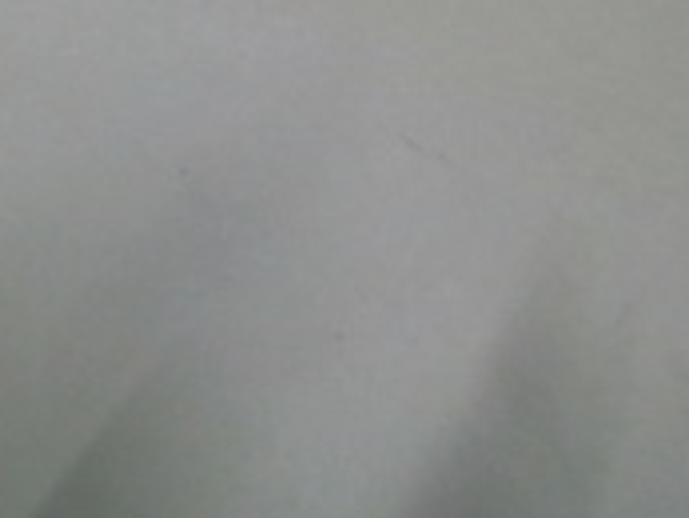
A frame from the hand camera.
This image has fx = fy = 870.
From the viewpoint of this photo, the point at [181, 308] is 14 cm away.
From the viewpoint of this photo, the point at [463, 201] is 16 cm away.
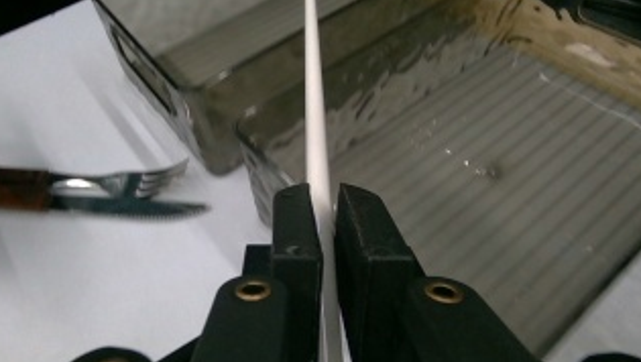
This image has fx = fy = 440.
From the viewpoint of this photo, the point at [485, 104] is 32 cm away.
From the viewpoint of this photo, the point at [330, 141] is 28 cm away.
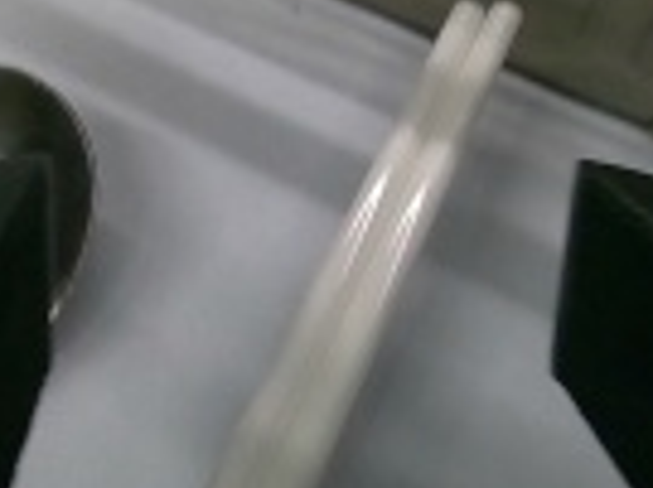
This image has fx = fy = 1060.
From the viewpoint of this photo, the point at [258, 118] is 15 cm away.
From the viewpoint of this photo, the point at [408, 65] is 15 cm away.
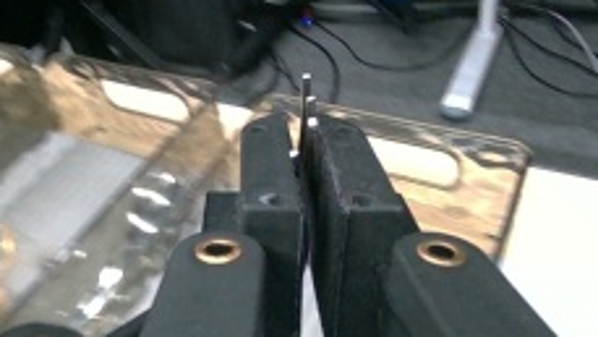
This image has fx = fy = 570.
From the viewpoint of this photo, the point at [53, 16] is 147 cm away.
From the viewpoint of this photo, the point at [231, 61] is 157 cm away.
